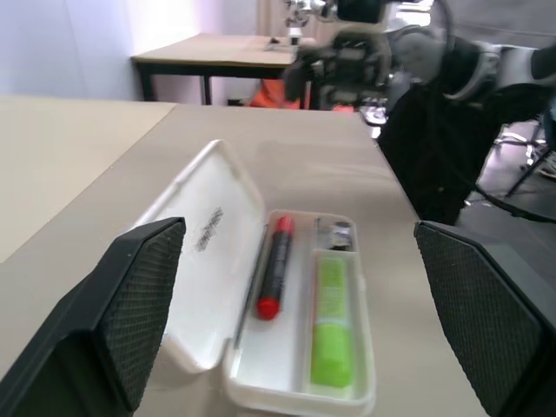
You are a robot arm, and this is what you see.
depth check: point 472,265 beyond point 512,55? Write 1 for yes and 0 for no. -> 0
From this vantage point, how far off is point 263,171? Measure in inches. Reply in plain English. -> Somewhere near 18.0in.
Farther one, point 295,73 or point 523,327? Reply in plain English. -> Point 295,73 is the farther one.
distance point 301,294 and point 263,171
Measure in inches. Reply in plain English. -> ~9.1in
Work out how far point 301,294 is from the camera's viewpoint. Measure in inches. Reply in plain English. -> About 10.3in from the camera.
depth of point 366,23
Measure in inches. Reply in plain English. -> Looks like 11.0in.
